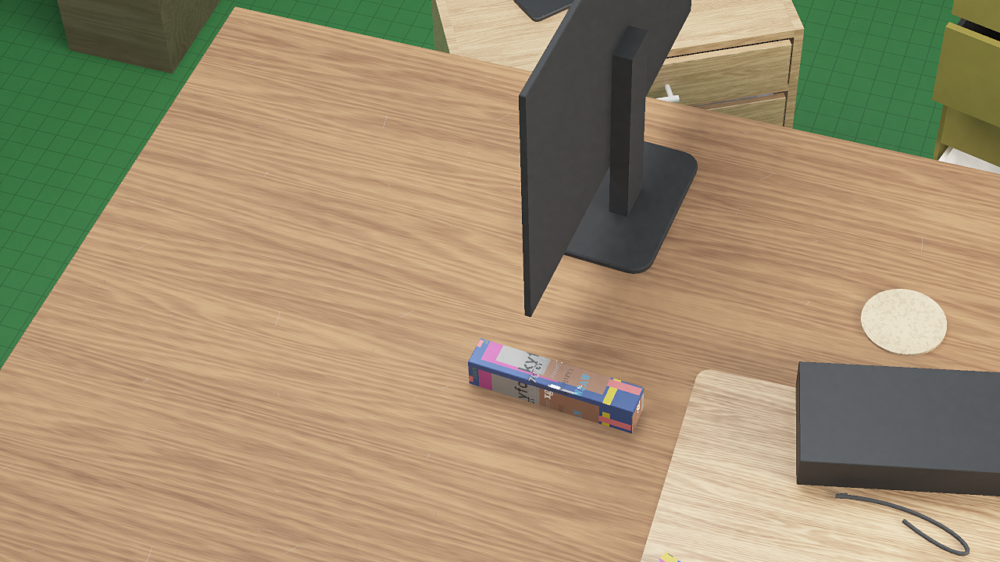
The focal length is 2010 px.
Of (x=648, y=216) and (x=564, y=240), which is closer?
(x=564, y=240)

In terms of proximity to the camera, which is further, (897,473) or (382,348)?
(382,348)

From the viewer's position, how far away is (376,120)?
2.69m

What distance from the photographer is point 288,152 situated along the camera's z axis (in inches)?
104.42

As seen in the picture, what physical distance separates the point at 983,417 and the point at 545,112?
61.4cm

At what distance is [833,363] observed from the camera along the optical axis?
233.6 cm

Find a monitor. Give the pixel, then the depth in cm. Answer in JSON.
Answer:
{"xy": [598, 143], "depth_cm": 241.2}

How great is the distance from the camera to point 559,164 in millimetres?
2270

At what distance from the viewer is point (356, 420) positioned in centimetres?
235.9

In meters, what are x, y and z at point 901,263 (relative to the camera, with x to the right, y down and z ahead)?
(0.499, -0.022, 2.496)

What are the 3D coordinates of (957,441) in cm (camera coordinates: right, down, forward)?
(51.5, 18.1, 225.7)

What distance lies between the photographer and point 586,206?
2440mm

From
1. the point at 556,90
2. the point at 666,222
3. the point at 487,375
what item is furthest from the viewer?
the point at 666,222

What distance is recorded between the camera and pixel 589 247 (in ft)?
8.25

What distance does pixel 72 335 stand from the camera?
245.6 centimetres

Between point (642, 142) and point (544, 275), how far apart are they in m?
0.27

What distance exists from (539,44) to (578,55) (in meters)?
0.79

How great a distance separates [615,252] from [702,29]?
63.3 centimetres
